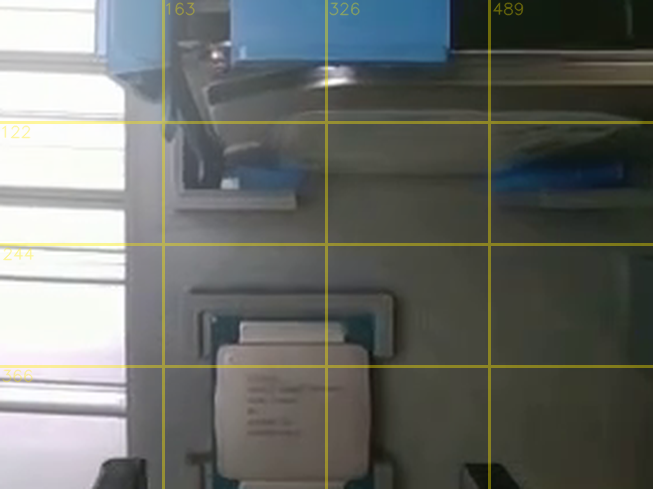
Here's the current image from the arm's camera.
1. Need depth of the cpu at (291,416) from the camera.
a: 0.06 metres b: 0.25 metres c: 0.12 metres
b
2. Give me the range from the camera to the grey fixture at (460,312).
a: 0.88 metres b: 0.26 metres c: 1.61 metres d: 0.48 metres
b
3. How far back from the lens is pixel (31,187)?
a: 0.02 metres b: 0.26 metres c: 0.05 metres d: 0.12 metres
b
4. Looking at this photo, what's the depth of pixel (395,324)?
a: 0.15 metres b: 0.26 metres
b
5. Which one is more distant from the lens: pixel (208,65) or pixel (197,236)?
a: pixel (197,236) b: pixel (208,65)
a
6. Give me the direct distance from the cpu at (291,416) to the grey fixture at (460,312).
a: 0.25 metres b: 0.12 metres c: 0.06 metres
c
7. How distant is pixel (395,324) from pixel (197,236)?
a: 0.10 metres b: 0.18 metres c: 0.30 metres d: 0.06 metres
d
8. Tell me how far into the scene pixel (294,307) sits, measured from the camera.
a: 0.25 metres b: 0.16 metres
a
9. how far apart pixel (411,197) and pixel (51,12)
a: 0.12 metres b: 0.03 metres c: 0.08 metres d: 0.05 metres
a
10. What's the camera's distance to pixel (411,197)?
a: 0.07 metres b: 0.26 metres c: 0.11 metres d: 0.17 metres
b
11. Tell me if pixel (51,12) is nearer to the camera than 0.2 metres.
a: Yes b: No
b
